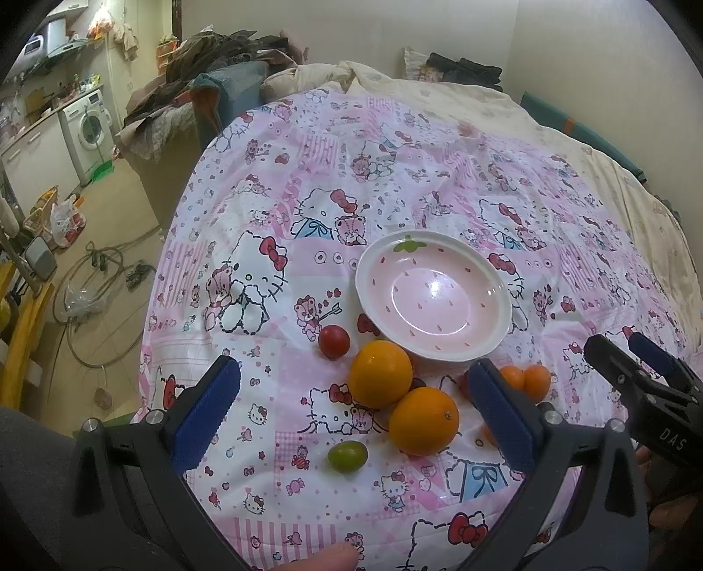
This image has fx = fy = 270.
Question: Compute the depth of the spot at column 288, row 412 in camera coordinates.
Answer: Roughly 21.1 centimetres

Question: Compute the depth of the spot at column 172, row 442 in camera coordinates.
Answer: Roughly 5.2 centimetres

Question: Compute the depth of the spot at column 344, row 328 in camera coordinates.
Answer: Roughly 28.4 centimetres

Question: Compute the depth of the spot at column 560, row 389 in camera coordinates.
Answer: Roughly 23.5 centimetres

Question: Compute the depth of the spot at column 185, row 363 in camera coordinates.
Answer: Roughly 22.4 centimetres

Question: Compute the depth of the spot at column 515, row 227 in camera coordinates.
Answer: Roughly 42.9 centimetres

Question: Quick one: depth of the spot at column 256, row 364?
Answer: Roughly 23.5 centimetres

